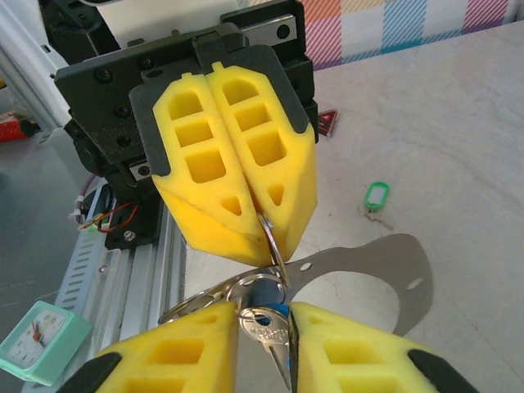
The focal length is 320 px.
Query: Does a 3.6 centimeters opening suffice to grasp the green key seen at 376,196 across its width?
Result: yes
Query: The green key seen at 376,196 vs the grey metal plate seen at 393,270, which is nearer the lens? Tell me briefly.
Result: The grey metal plate.
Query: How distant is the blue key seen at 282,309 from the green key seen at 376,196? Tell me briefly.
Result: 30.7 centimeters or so.
